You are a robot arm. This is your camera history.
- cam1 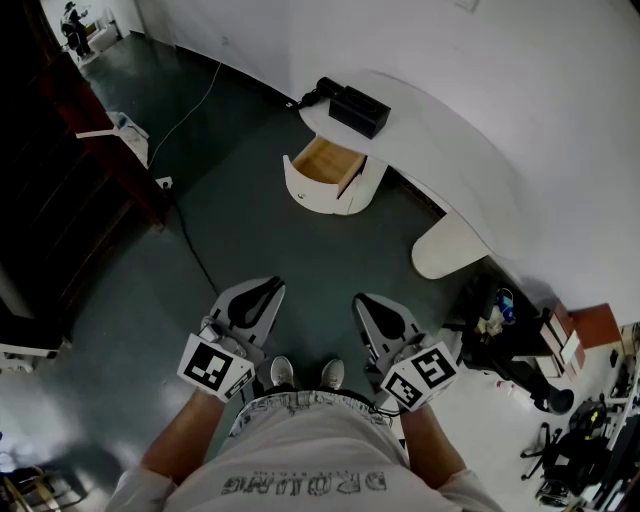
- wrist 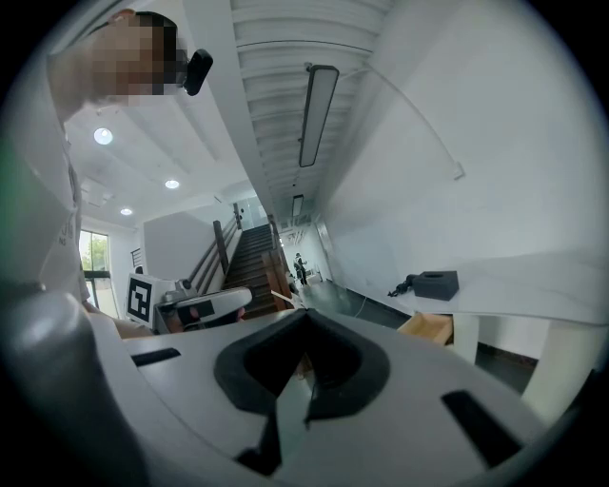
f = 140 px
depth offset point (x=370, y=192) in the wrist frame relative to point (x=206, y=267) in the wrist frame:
-0.85 m.
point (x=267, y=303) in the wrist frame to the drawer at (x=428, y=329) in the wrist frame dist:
2.11 m.
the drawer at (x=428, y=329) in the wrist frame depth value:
0.59 m.
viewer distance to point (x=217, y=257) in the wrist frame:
3.05 m.
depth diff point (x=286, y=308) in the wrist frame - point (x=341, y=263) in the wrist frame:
-2.17 m.
